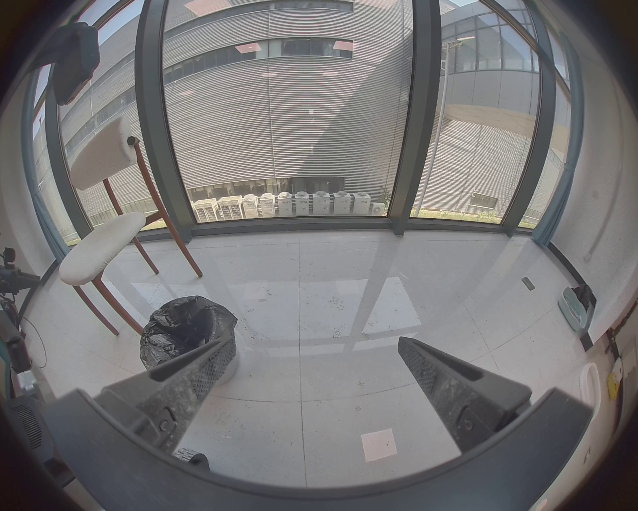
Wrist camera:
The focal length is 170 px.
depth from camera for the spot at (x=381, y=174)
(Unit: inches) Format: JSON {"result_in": 39.7}
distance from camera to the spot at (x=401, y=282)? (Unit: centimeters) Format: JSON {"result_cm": 80.0}
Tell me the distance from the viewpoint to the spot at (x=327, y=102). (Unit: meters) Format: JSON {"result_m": 0.725}
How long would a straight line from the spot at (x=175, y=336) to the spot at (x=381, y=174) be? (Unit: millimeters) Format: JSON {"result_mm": 1276}
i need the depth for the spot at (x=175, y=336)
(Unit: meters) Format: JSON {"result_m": 0.379}
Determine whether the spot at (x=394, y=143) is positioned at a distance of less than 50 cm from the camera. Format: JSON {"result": false}
